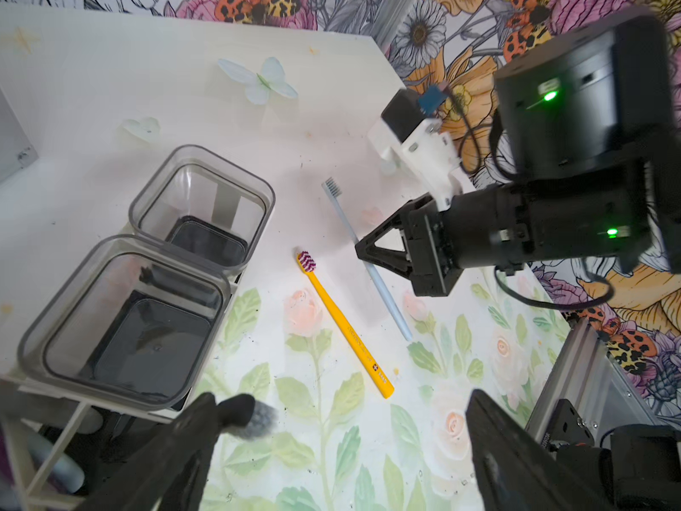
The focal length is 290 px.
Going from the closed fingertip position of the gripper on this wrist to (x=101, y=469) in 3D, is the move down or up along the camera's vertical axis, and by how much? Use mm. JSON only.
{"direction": "down", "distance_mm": 87}

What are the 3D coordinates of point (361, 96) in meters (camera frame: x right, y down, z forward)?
(0.039, -0.279, 0.530)

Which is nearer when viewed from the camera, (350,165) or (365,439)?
(365,439)

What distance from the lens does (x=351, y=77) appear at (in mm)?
541

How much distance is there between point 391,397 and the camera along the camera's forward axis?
0.325 m

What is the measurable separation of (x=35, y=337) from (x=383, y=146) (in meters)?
0.238

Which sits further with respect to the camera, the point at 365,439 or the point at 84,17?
the point at 84,17

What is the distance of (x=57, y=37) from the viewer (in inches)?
12.41

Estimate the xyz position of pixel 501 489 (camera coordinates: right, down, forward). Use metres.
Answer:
(0.046, 0.062, 0.082)

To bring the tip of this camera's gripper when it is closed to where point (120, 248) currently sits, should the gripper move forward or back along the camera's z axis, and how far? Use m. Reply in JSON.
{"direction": "forward", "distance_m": 0.071}

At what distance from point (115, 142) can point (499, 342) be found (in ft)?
1.803

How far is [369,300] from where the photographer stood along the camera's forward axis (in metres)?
0.362

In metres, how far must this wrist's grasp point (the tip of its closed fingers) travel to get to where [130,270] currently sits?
0.155

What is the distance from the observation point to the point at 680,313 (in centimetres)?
47.3

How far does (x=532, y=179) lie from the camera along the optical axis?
177mm

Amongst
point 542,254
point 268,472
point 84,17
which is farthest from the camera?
point 84,17

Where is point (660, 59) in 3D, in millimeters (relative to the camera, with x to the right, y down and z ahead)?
(144, -82, 124)

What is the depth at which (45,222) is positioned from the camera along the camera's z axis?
0.812 feet

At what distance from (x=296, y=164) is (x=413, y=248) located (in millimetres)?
242

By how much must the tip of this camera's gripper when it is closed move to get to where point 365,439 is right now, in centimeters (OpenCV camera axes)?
(2.4, 12.6, 19.9)

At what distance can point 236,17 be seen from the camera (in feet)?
1.544

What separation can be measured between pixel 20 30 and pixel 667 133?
54.7cm

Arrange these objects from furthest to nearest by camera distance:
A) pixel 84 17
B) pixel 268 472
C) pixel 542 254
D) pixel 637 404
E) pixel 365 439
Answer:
pixel 637 404 → pixel 84 17 → pixel 365 439 → pixel 268 472 → pixel 542 254

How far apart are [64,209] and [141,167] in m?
0.075

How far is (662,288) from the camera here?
479mm

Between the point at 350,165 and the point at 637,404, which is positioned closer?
the point at 350,165

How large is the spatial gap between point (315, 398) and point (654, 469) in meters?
0.328
